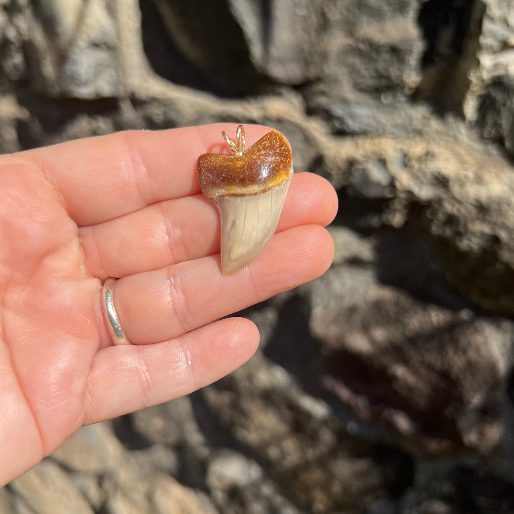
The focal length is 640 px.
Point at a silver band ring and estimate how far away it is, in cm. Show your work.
Location: (112, 313)
Edge pixels: (105, 280), (119, 343)
Apparent size = √((119 − 105)² + (343 − 280)²) = 65 px
True size ≈ 1.9 cm
Distance = focal length × true size / apparent size = 640 × 1.9 / 65 = 18.7 cm
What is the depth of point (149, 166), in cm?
18.9
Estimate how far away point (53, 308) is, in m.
0.18
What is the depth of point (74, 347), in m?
0.18
